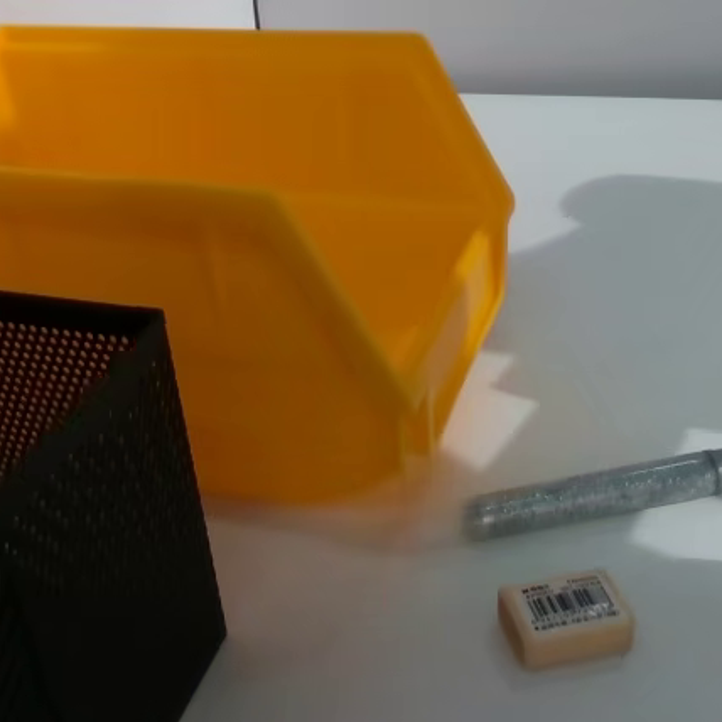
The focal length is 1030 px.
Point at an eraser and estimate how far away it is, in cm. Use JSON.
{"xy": [564, 619], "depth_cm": 28.2}
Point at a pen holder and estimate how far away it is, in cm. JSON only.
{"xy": [21, 625], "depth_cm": 20.5}
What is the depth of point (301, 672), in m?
0.290
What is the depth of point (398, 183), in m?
0.395
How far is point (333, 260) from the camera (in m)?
0.417
